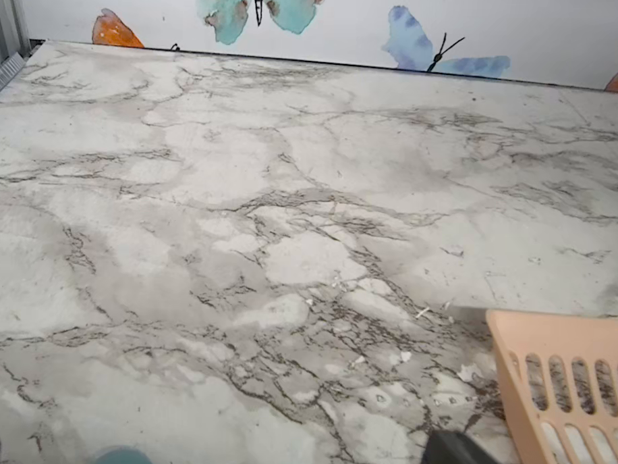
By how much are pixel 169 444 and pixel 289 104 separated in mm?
280

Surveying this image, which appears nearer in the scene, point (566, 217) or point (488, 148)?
point (566, 217)

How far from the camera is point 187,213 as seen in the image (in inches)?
11.19

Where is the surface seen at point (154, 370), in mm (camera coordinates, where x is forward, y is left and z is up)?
(211, 75, -62)

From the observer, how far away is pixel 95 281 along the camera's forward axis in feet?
0.774

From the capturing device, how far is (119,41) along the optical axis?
438mm

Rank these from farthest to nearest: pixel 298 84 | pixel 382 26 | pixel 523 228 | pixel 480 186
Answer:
pixel 382 26
pixel 298 84
pixel 480 186
pixel 523 228

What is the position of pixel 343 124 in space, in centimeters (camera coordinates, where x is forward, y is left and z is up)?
(38.6, -2.5, 8.4)

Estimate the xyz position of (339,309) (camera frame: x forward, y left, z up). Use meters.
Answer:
(0.256, -0.013, -0.038)

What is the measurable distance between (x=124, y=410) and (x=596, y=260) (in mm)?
286

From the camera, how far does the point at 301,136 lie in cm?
36.4

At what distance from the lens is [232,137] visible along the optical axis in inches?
13.69

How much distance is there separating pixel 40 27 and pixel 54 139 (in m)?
0.193

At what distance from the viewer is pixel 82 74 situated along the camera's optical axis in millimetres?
380

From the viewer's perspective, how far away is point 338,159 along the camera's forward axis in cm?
35.0

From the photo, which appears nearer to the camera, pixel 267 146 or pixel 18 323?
pixel 18 323

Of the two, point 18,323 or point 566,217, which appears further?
point 566,217

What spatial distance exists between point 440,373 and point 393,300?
4.1 cm

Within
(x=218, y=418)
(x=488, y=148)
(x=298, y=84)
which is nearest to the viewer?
(x=218, y=418)

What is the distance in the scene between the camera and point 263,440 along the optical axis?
0.202 m

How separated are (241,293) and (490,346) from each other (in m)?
0.127

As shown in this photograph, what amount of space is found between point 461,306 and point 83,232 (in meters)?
0.220

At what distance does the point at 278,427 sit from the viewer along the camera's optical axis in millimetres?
208
